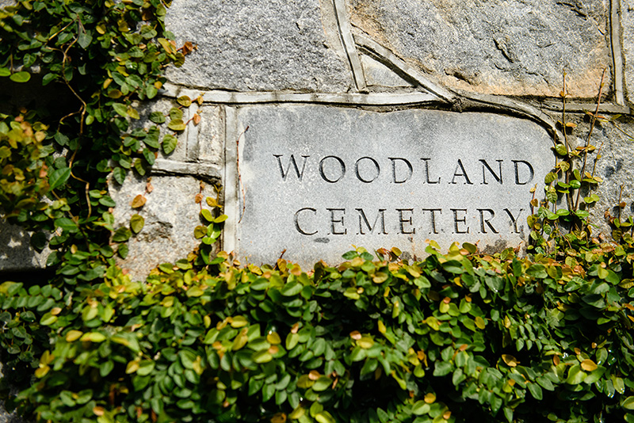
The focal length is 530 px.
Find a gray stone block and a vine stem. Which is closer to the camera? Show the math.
Gray stone block: pixel (380, 181), depth ≈ 79.0 cm
Vine stem: pixel (589, 135), depth ≈ 87.3 cm
Depths: 79.0 < 87.3
Closer: gray stone block
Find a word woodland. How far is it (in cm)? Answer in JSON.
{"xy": [406, 171], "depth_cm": 80.1}
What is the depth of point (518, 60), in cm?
87.2
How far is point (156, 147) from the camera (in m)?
0.730
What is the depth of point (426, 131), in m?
0.815
